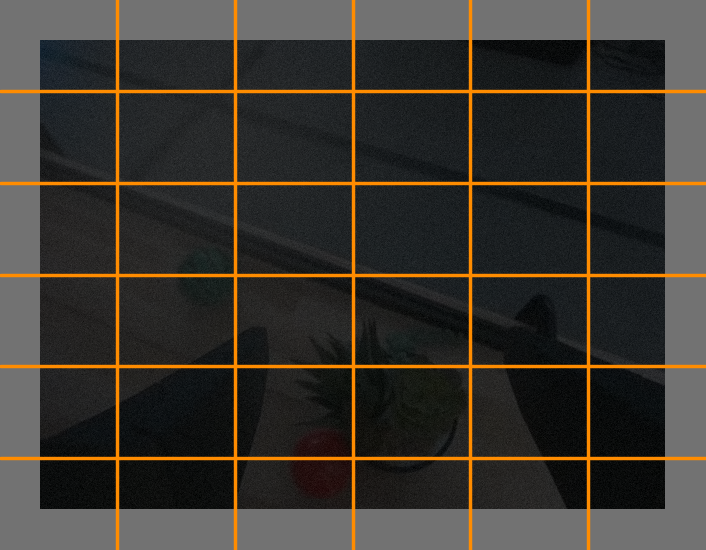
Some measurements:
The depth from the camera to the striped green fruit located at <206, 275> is 42 centimetres.
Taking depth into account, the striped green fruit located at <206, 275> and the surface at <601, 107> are 233 centimetres apart.
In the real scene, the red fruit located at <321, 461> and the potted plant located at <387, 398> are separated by 8 centimetres, point to point.
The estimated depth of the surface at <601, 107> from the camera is 209 centimetres.
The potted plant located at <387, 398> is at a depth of 33 centimetres.
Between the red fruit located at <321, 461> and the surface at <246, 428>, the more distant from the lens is the red fruit located at <321, 461>.
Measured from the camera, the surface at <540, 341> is 9 centimetres away.
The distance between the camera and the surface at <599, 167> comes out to 186 centimetres.
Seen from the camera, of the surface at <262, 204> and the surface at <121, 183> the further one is the surface at <262, 204>.
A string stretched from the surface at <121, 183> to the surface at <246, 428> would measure 55 centimetres.
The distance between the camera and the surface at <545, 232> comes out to 164 centimetres.
